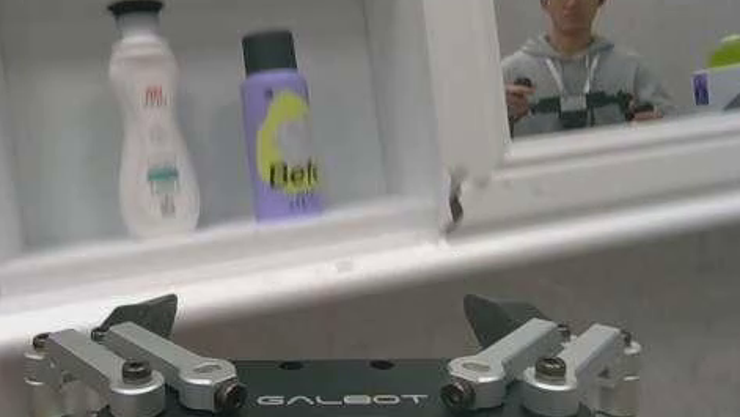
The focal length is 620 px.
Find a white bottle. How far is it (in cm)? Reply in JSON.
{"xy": [159, 194], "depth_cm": 38.1}
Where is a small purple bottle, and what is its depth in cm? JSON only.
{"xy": [275, 92], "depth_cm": 40.4}
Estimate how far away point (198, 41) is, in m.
0.463
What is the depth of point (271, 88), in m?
0.404
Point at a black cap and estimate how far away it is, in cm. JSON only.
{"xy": [267, 49], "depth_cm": 40.8}
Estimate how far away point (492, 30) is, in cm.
39.1
